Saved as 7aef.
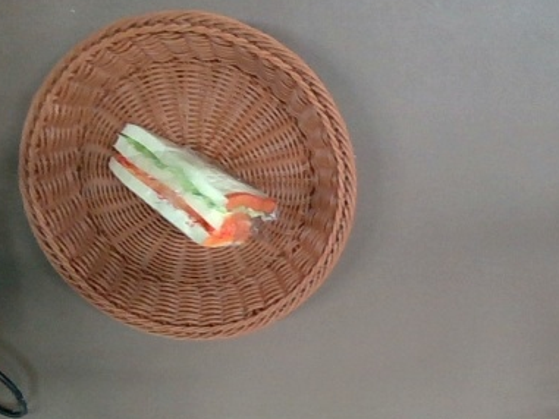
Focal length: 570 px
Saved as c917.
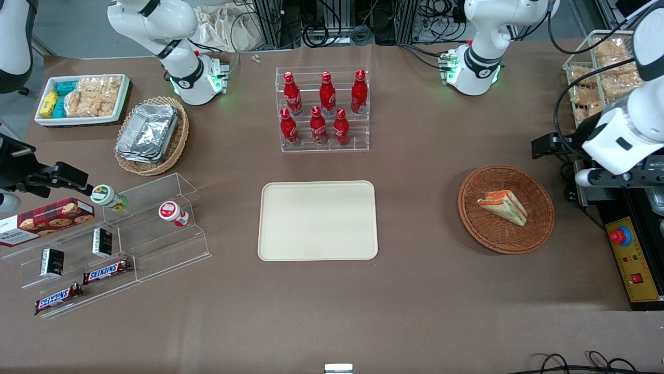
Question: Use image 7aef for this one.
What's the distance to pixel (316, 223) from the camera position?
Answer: 54.0 centimeters

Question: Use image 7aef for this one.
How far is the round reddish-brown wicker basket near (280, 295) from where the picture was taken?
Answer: 54.1 centimeters

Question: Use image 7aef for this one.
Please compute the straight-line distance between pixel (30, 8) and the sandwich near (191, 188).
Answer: 22.5 centimeters

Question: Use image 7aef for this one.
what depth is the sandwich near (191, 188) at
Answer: 45.6 centimeters

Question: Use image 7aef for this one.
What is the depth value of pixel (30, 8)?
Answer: 52.2 centimeters

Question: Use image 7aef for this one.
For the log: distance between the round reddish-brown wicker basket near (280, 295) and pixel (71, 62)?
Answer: 26.9 centimeters

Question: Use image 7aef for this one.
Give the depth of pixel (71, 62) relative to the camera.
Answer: 47.7 centimeters

